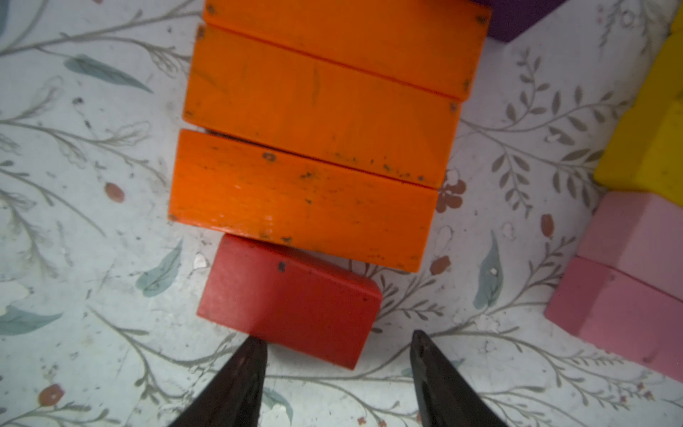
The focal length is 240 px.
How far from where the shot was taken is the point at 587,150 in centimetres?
10.1

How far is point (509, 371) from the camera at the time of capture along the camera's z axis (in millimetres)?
111

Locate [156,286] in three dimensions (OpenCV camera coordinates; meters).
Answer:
(-0.073, 0.029, 0.096)

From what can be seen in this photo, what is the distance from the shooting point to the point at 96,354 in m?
0.098

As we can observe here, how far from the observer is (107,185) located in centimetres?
9.1

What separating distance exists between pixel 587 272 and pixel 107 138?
0.195 metres

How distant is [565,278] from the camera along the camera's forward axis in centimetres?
10.5

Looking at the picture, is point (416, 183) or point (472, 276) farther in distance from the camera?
point (472, 276)

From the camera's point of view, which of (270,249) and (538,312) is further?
(538,312)

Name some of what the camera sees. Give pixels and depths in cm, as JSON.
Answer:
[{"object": "red block", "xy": [290, 299], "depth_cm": 8.4}]

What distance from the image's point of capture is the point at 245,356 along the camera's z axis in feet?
0.260

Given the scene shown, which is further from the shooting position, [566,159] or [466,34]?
[566,159]

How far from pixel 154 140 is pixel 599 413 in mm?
231

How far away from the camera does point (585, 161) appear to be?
10.1 cm

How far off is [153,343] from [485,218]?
14.8 centimetres

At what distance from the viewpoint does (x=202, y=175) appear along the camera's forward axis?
79 millimetres

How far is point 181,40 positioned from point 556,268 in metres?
0.176

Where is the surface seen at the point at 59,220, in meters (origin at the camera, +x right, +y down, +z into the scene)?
(-0.107, 0.004, 0.091)
